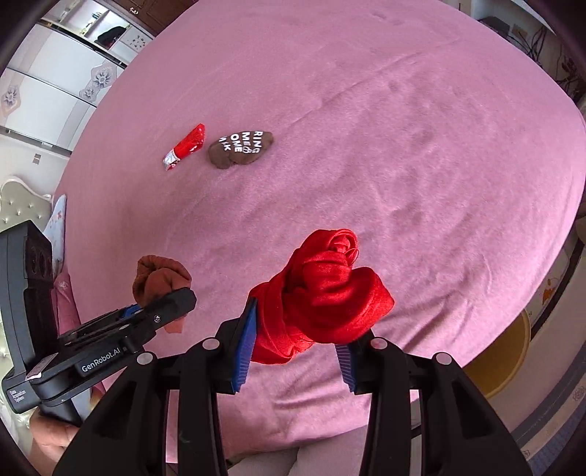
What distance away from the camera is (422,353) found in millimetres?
184

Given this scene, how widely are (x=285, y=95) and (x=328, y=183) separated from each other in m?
0.167

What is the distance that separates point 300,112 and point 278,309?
275 mm

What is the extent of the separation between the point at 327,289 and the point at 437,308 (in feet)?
0.562

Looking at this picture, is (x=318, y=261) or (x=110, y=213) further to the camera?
(x=110, y=213)

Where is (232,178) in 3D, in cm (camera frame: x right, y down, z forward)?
(-8.2, -9.5, 30.0)

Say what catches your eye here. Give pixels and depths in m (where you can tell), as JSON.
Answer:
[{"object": "yellow round container", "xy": [502, 359]}, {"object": "orange-brown sock", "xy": [159, 278], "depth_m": 0.154}, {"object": "bunched red cloth", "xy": [322, 293], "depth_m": 0.085}, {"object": "red snack wrapper", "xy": [185, 151], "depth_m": 0.330}]

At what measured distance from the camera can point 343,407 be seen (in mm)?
203

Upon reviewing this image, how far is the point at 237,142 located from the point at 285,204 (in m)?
0.109

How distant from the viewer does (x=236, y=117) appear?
12.32 inches

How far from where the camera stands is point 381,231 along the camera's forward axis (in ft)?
0.723

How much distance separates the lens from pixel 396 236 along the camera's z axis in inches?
8.42

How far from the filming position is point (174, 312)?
13.9 centimetres

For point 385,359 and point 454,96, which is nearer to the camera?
point 385,359

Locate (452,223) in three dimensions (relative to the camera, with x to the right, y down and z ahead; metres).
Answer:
(0.168, -0.024, 0.190)

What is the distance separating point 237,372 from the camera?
2.73 inches

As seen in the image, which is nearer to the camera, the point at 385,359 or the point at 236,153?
the point at 385,359

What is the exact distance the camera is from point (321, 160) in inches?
10.03
